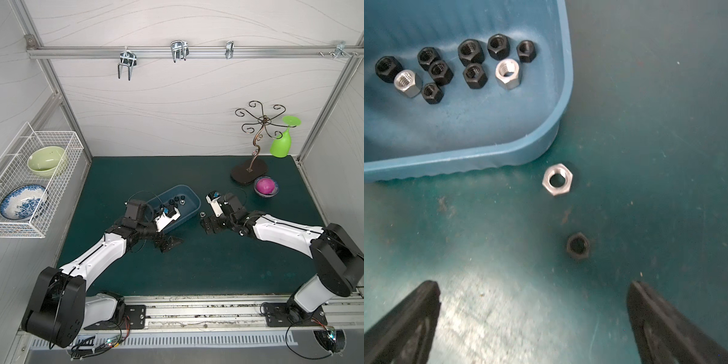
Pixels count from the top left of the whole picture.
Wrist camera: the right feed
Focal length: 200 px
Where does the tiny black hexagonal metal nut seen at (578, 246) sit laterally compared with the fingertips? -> 4.1 centimeters to the right
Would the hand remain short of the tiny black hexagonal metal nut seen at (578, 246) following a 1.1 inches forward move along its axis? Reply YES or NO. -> YES
